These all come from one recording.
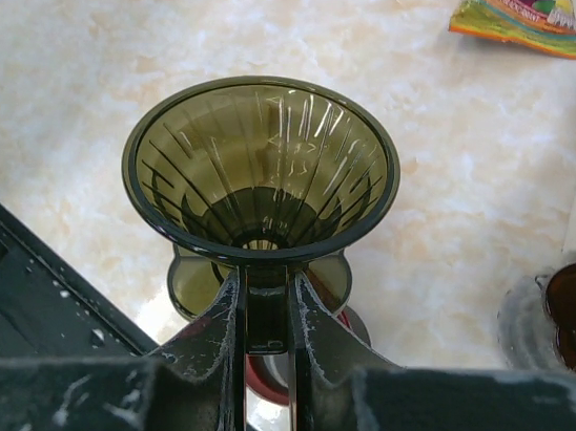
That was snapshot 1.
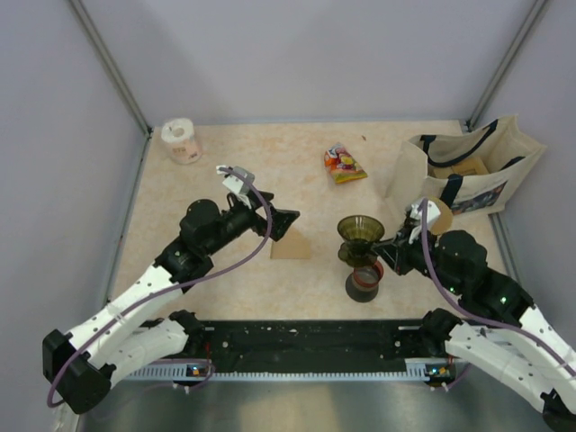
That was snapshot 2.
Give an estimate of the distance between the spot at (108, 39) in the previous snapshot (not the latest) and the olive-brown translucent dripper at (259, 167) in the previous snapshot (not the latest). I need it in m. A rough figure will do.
0.47 metres
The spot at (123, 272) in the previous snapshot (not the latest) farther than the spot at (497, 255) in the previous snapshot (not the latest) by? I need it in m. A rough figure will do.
0.07 metres
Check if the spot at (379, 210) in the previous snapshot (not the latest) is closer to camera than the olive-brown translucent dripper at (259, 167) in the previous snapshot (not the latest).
yes
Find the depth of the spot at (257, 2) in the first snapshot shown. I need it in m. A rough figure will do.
0.51 metres
